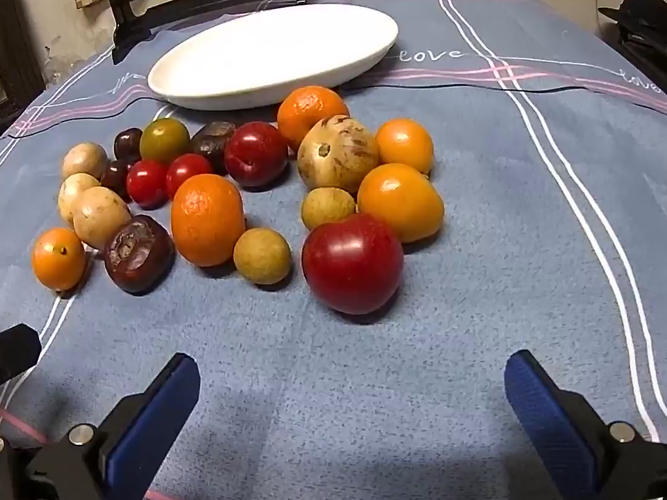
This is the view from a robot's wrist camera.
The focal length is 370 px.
<question>Suppose the picture is mirrored left-to-right. Is the red apple-like fruit at (352, 260) then to the left or right of the dark brown fruit at (139, 255)?
A) right
B) left</question>
<answer>B)</answer>
<question>If your gaze crosses the photo side to side and lands on the dark brown fruit at (139, 255) later than the red apple-like fruit at (352, 260), which edge is it heading toward, right or left?
A) left
B) right</question>
<answer>A)</answer>
